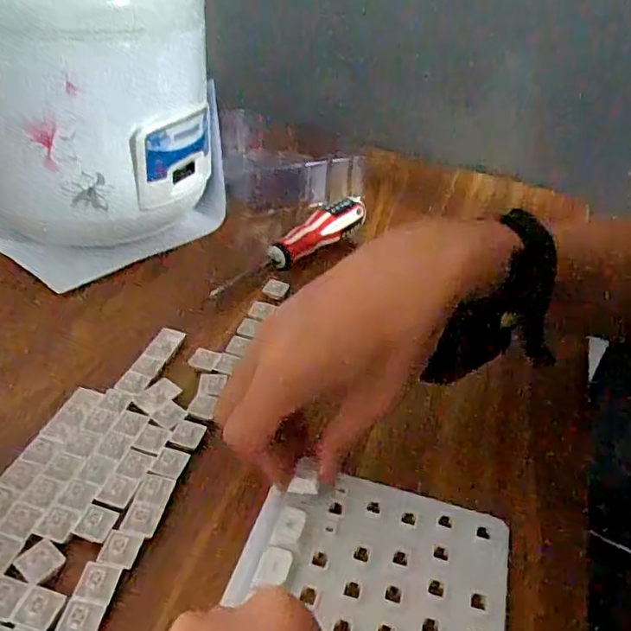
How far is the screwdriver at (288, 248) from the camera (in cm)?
49.4
